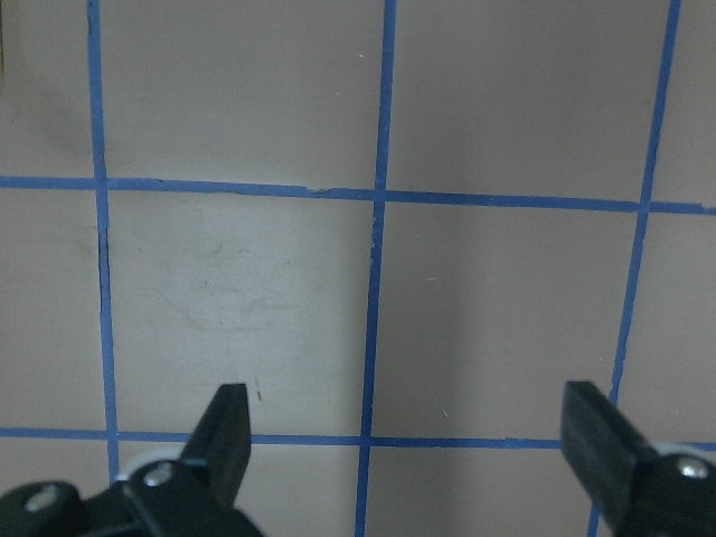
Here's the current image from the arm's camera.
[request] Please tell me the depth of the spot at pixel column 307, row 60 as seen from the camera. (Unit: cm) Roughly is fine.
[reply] 43
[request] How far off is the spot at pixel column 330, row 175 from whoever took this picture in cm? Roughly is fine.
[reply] 45
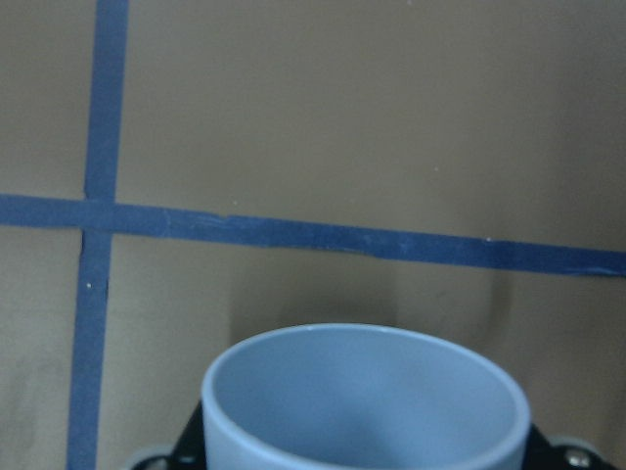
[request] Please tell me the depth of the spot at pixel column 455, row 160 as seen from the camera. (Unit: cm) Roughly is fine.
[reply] 15
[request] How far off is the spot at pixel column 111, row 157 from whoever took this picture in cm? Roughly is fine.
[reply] 15
